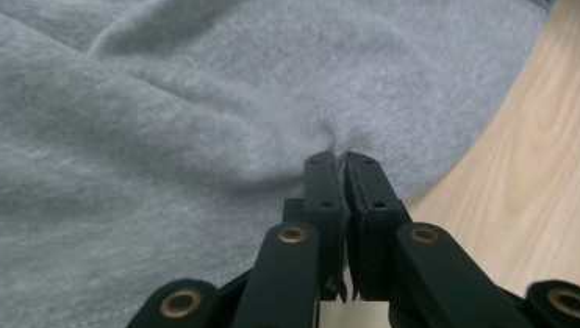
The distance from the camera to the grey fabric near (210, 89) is 4.6 inches.
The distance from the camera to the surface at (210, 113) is 4.3 inches.
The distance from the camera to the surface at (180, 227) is 3.7 inches.
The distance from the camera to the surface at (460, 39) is 6.5 inches.
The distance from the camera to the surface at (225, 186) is 3.9 inches.
